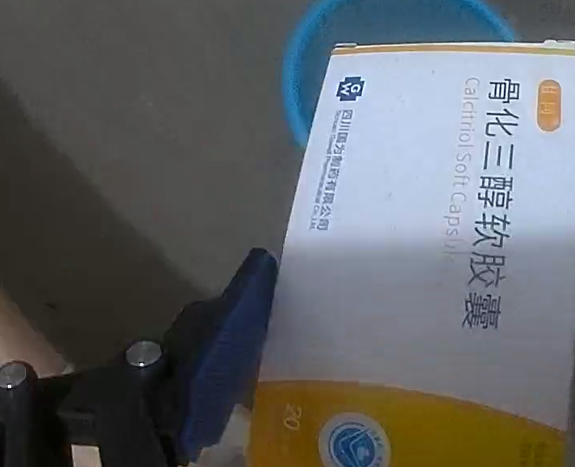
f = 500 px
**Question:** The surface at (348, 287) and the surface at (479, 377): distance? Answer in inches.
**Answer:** 1.5 inches

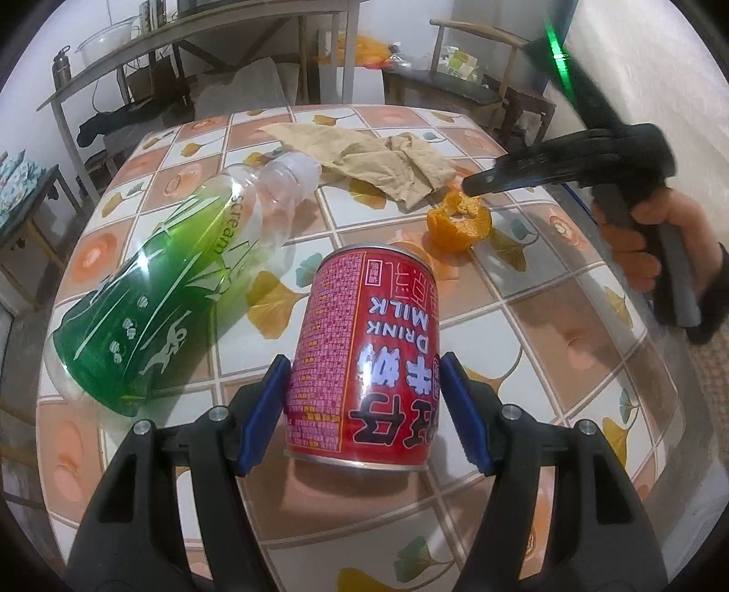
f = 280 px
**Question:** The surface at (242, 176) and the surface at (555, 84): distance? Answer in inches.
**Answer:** 8.1 inches

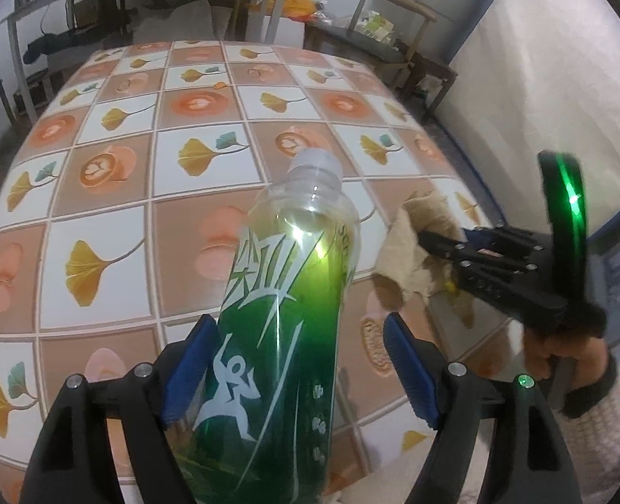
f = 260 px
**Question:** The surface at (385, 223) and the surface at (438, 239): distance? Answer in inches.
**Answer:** 2.0 inches

